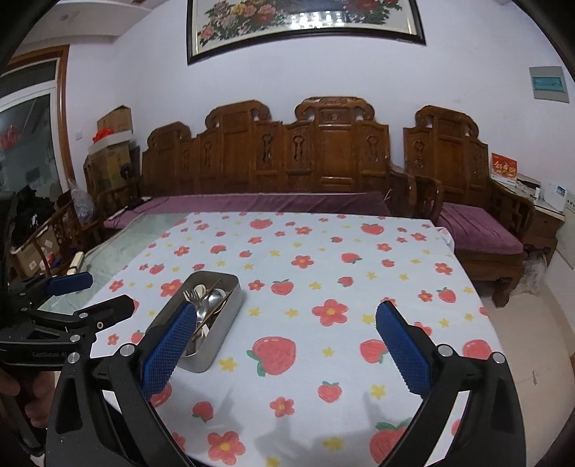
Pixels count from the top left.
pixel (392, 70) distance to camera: 100 cm.
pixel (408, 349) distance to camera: 8 cm.
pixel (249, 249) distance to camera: 64 cm.
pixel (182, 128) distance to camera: 153 cm.
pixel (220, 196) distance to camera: 151 cm.
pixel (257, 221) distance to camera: 81 cm.
